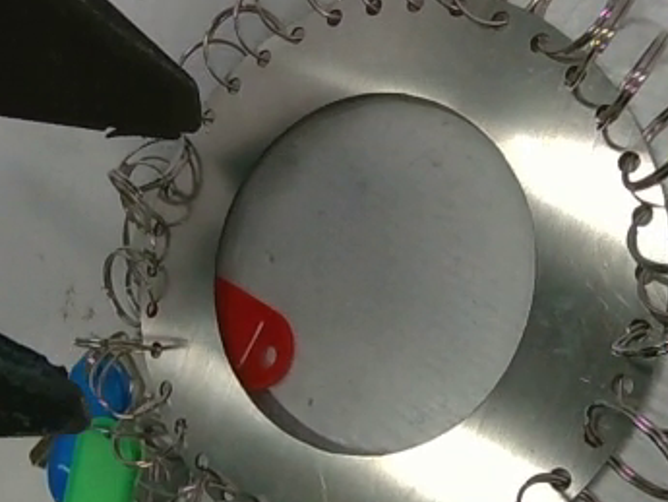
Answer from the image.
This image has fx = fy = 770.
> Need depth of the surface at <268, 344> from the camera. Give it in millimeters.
Around 191mm.
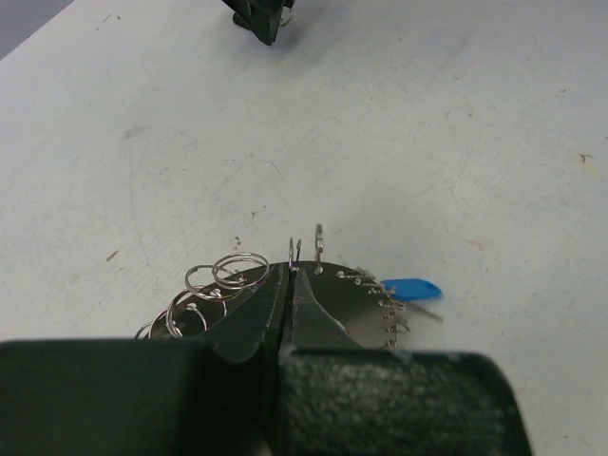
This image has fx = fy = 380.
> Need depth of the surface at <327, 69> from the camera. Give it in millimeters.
Around 347mm.
